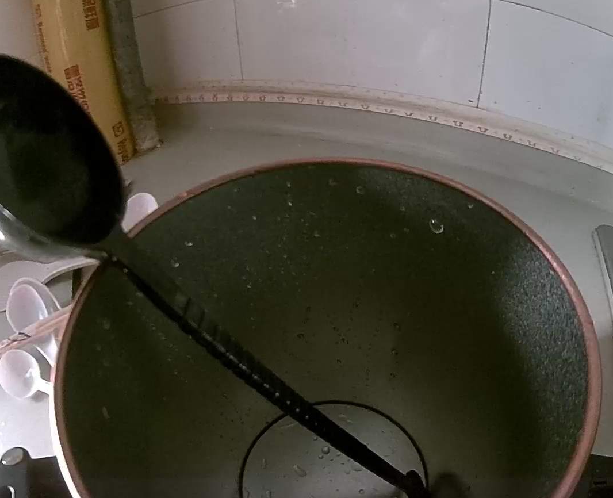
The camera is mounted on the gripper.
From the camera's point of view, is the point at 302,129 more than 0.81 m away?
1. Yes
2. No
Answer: 2
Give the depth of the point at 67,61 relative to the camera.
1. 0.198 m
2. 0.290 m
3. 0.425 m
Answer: 2
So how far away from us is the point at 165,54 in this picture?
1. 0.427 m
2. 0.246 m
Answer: 1
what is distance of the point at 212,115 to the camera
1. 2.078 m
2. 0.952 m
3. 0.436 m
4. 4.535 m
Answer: 3
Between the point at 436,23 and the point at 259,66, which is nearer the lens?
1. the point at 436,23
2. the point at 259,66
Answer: 1
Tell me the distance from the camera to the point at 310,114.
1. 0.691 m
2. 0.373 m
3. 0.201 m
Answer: 2
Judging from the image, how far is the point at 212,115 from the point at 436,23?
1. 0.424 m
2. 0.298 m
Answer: 2
